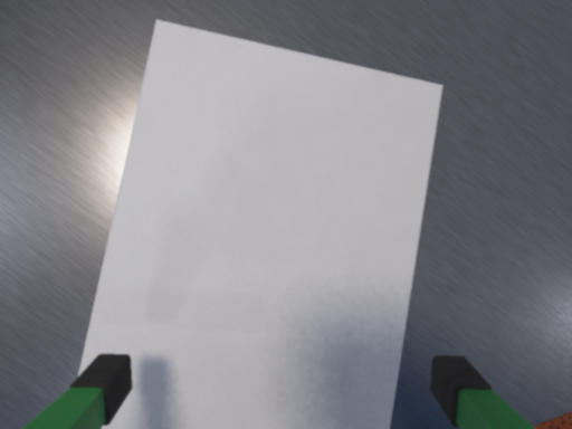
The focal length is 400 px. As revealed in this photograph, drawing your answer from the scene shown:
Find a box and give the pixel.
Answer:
[264,237]

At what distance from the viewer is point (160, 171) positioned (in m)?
0.137

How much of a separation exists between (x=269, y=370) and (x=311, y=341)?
1.7cm

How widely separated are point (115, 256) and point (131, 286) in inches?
0.44

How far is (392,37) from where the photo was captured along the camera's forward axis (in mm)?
222

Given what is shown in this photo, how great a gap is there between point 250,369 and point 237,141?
7.8cm

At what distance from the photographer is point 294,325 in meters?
0.138

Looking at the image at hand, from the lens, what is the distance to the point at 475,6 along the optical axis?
0.228 meters

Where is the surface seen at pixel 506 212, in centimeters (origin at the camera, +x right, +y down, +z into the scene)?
(12.1, -0.1, 22.2)

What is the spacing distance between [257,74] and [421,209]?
0.249ft

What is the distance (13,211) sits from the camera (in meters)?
0.196

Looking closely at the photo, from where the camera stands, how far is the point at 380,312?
14.2 centimetres

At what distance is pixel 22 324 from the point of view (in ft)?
0.633

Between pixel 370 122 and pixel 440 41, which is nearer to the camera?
pixel 370 122

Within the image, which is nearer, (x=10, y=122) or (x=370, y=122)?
(x=370, y=122)

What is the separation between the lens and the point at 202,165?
0.454 ft

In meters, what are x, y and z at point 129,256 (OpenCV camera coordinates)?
(-0.052, 0.014, 0.134)

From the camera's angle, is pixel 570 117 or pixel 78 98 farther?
pixel 570 117
